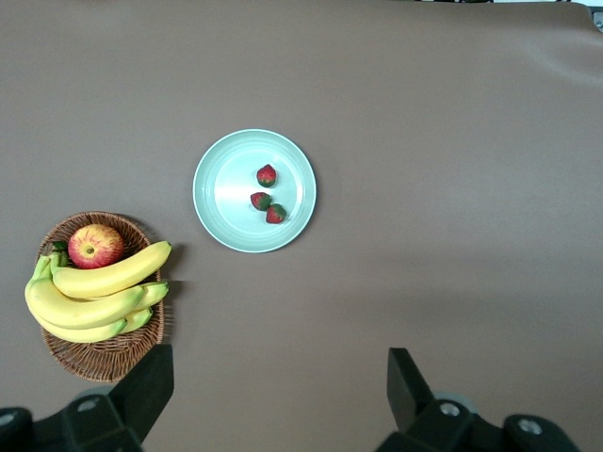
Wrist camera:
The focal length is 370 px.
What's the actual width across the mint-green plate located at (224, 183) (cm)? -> 19.8 centimetres
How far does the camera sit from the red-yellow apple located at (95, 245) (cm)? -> 54.7 centimetres
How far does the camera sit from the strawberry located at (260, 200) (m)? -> 0.580 metres
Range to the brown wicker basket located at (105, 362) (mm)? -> 609 millimetres
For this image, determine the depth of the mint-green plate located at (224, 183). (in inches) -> 23.8 inches
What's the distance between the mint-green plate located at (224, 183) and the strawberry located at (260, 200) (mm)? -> 73 millimetres
